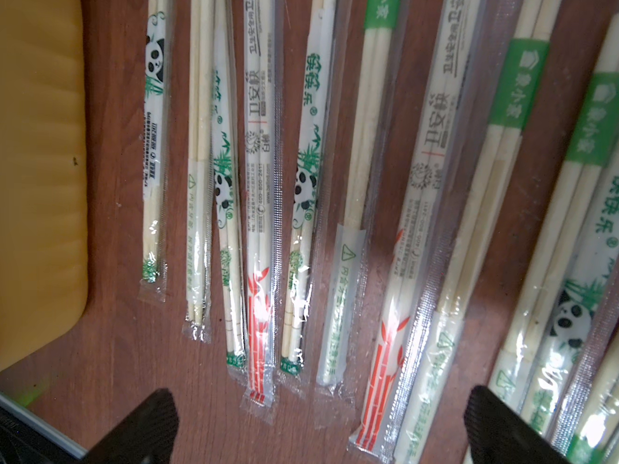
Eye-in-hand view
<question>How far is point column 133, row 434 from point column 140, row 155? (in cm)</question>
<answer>14.1 cm</answer>
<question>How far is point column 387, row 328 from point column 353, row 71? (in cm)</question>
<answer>10.3 cm</answer>
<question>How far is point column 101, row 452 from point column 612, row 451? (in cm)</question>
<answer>16.9 cm</answer>
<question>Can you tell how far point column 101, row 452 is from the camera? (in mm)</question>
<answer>70 mm</answer>
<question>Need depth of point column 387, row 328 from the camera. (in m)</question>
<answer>0.140 m</answer>
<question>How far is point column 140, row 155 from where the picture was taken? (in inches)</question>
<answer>7.0 in</answer>
